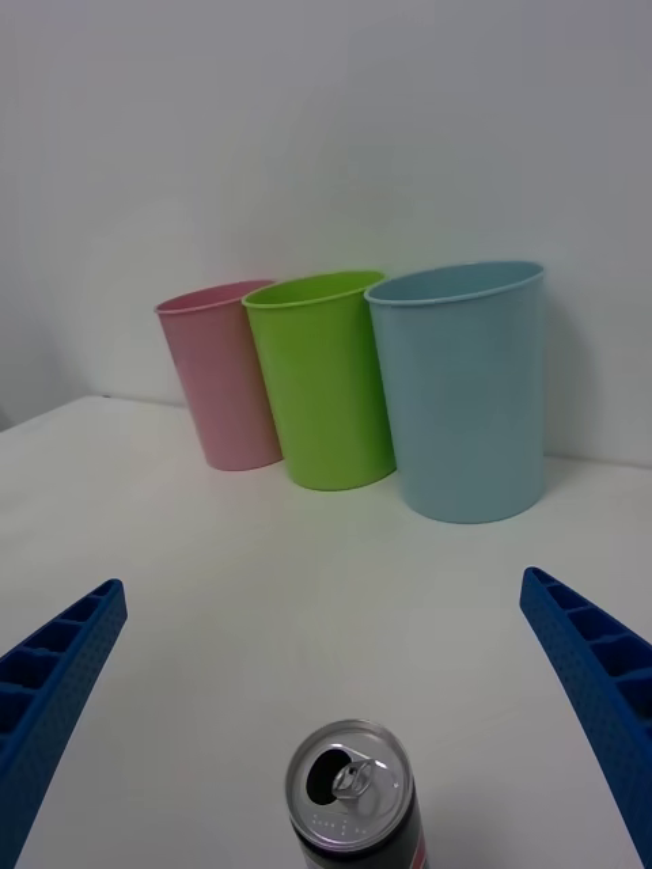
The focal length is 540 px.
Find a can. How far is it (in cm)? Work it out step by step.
Location: (355, 809)
Edges: (289, 811), (414, 789)
Size in the image = sqrt((414 - 289)**2 + (811 - 789)**2) = 127 px
Real size ~ 5.0 cm
Depth = focal length * real size / size in the image = 540 * 5.0 / 127 = 21.3 cm
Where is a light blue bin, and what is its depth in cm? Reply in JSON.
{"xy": [462, 395], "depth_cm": 46.3}
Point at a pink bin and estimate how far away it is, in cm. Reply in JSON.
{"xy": [224, 380], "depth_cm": 66.0}
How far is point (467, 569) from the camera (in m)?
0.461
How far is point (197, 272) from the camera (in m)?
0.822
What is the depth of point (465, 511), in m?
0.513
